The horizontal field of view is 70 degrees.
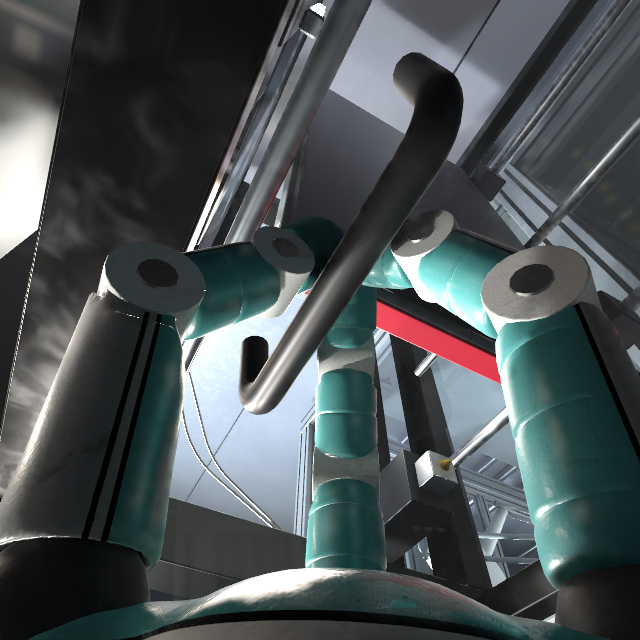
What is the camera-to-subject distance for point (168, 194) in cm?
18.2

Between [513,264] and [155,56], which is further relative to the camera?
[155,56]

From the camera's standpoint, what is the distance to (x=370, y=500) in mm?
114

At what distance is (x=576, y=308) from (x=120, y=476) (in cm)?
6.9

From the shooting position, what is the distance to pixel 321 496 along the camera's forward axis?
4.53 inches

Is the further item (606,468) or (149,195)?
(149,195)

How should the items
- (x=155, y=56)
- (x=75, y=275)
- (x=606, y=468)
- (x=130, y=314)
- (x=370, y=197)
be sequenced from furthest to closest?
1. (x=75, y=275)
2. (x=155, y=56)
3. (x=370, y=197)
4. (x=130, y=314)
5. (x=606, y=468)

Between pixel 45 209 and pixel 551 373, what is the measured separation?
0.20 m

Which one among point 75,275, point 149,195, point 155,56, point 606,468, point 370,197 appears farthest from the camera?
point 75,275

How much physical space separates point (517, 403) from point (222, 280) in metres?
0.06

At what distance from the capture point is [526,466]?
0.202 feet

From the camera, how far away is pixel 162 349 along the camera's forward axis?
0.07 m

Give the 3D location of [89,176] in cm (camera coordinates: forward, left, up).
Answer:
(17.9, 9.1, 5.6)

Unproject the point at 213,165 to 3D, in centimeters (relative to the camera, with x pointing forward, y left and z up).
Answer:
(17.6, 4.1, 6.0)

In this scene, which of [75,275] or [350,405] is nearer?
[350,405]

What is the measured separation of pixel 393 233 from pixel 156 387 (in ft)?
0.20

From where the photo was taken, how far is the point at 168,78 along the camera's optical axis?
0.16 m

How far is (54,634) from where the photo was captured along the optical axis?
41mm

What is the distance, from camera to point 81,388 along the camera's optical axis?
2.44 inches

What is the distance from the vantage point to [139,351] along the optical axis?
68 millimetres

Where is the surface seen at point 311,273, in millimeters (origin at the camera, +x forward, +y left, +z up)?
(113, 2, 12)

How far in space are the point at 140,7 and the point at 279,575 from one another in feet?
0.57
